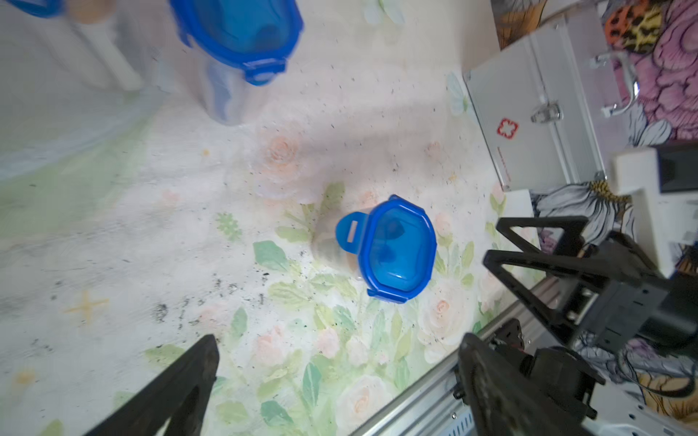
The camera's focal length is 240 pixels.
For the fingertips to be even with the lid at pixel (391, 237), the arm must advance 12.5 centimeters.
The TCP must translate sideways to align with the lid at pixel (391, 237), by 4.5 centimeters to the right.
